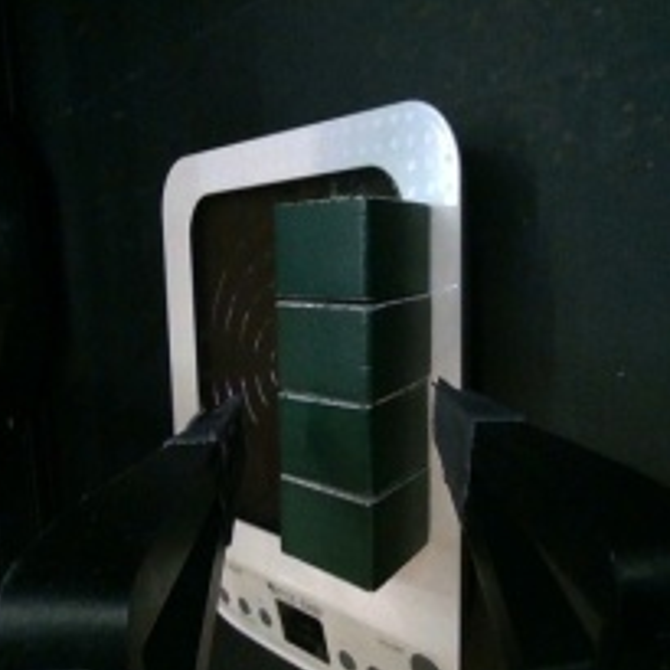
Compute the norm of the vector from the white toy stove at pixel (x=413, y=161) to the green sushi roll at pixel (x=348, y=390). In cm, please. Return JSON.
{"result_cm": 5.6}
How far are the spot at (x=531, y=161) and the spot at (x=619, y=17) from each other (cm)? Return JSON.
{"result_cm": 3.6}
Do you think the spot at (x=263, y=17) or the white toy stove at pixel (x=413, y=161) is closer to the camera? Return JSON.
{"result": "white toy stove at pixel (x=413, y=161)"}
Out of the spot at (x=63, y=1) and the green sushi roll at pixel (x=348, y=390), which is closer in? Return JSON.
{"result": "green sushi roll at pixel (x=348, y=390)"}
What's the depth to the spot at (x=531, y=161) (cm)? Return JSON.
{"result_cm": 16.3}
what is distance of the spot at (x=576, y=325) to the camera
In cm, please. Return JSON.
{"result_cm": 15.8}
